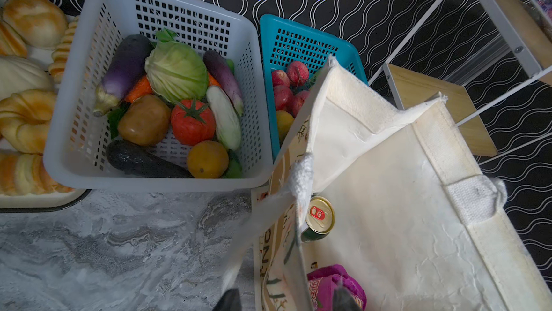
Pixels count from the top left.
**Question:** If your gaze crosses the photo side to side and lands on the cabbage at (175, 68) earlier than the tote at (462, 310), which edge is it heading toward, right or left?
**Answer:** right

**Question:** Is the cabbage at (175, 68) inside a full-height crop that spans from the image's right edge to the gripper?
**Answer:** no

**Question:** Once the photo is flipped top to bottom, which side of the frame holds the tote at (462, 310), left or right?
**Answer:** right

